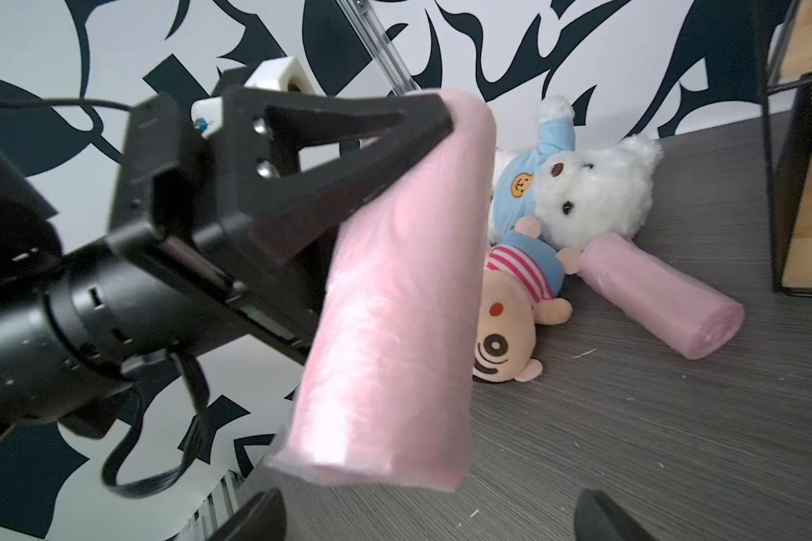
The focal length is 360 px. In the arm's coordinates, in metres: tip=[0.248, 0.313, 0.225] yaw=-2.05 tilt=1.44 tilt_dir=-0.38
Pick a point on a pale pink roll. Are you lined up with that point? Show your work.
Pale pink roll: at (386, 389)
Going straight down, the gripper lands at: (438, 508)
Offset right in the image ~ 0.002 m
Offset up in the image ~ 0.018 m
Image right, in the arm's axes = (cos(yaw), sin(yaw)) = (cos(-2.05), sin(-2.05)) = (-0.461, -0.887)
Image up, in the arm's axes = (-sin(yaw), cos(yaw)) = (0.887, -0.461)
Move = offset right * image right + offset up * image up = 0.002 * (-0.461, -0.887) + 0.018 * (0.887, -0.461) = (0.015, -0.010) m
Target = tip + move = (0.248, 0.313) + (0.015, -0.010) = (0.263, 0.303) m
Distance to move = sqrt(0.015**2 + (-0.010)**2) = 0.018 m
Lined up (within 0.02 m)? 0.018 < 0.02, so yes
